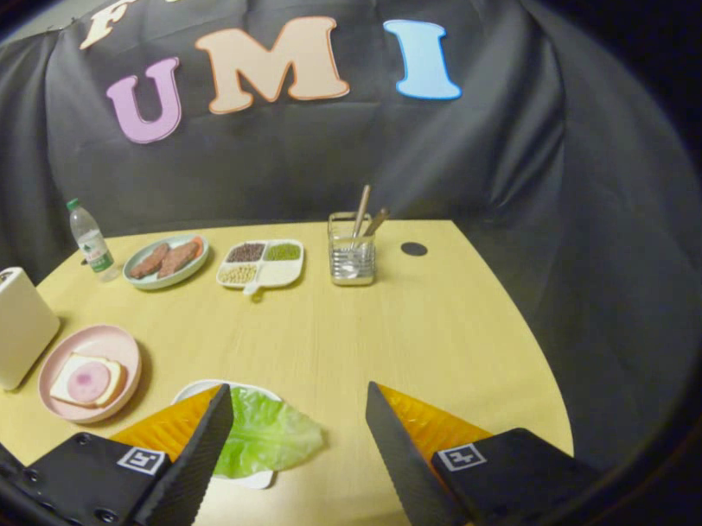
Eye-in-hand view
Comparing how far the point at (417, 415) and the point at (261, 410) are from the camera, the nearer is the point at (417, 415).
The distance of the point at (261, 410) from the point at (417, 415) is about 22.6 centimetres.
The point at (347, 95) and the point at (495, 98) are 38.4 centimetres apart.
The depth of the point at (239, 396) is 27.4 centimetres.
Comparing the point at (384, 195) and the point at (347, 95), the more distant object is the point at (384, 195).
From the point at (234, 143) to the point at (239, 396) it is 68.4 centimetres.
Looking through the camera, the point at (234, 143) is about 64.6 centimetres away.
